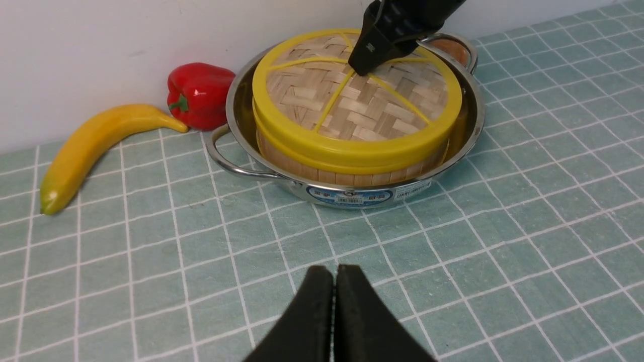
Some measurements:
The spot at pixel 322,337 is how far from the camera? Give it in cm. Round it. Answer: 8 centimeters
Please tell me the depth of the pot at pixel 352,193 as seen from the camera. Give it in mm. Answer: 414 millimeters
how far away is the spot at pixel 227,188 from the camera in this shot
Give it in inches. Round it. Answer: 20 inches
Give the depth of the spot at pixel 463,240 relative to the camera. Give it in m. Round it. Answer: 0.45 meters
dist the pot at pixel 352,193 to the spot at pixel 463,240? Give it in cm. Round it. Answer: 13 centimeters
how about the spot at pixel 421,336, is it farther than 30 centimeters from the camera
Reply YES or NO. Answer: YES
